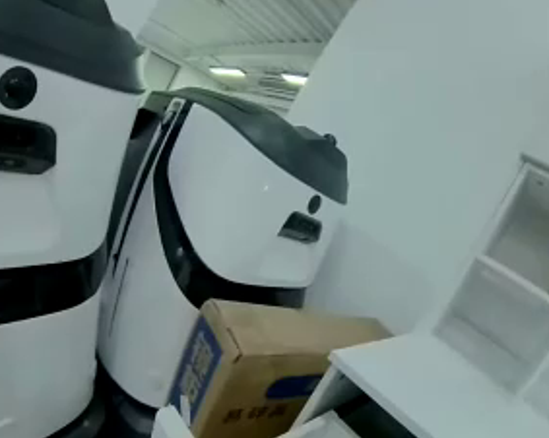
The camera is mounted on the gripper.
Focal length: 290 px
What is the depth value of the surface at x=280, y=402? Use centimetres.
About 53.6 cm
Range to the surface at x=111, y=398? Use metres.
About 0.763 m
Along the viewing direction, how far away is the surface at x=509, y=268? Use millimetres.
About 693 mm
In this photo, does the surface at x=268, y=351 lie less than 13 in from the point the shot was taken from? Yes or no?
No
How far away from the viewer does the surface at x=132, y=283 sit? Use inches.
About 30.1 in
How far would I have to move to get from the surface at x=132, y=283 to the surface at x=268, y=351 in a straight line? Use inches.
About 18.7 in
